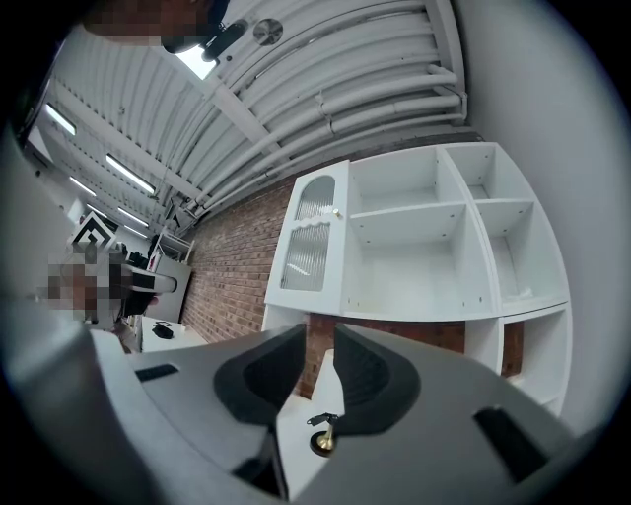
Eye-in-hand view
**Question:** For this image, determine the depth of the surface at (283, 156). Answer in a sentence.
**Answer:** Looking through the camera, the surface at (283, 156) is about 1.271 metres away.

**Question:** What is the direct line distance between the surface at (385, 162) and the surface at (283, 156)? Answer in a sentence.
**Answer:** Measured point to point, the surface at (385, 162) and the surface at (283, 156) are 1.059 metres apart.

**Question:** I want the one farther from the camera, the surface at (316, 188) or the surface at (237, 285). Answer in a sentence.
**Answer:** Of the surface at (316, 188) and the surface at (237, 285), the one sitting further away is the surface at (237, 285).

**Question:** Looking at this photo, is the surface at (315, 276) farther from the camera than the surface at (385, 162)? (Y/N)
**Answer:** N

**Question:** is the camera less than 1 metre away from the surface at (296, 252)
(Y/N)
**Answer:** Y

